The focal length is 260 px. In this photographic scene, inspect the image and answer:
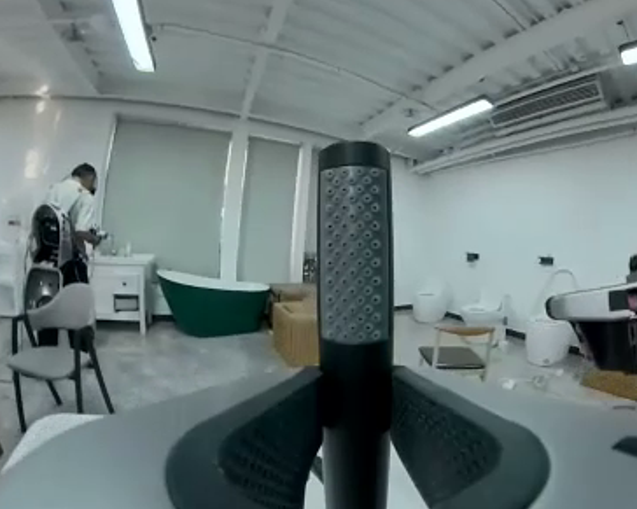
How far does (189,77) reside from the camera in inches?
103.30

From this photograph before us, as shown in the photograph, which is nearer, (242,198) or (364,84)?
(364,84)

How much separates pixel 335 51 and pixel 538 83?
6.919 feet

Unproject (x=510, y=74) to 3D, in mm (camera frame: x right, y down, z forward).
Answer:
(1861, -1805, 1882)

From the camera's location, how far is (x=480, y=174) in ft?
11.559

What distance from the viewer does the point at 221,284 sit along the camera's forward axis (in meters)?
3.241

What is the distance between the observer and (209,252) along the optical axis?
11.452ft

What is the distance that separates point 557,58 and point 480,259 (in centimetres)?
284.1

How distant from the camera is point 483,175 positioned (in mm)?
3462

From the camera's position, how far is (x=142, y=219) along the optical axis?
3146mm

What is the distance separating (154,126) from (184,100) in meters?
0.593

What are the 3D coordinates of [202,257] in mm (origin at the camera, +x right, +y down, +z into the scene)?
(-1554, 55, 3458)

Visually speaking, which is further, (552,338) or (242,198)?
(242,198)

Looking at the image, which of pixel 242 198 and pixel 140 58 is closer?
pixel 140 58

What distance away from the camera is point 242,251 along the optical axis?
3.652 meters

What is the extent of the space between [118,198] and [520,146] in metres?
5.190

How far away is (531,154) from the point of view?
2736 millimetres

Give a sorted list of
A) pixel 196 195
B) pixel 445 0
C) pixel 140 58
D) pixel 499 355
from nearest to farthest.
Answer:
pixel 445 0, pixel 140 58, pixel 499 355, pixel 196 195

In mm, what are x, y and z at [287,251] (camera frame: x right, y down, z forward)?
(-450, -49, 3891)

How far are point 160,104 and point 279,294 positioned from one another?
2949 mm

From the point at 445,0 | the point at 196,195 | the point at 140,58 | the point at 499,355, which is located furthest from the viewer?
the point at 196,195

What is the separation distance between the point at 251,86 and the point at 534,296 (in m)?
4.268

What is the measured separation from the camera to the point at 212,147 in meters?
3.420
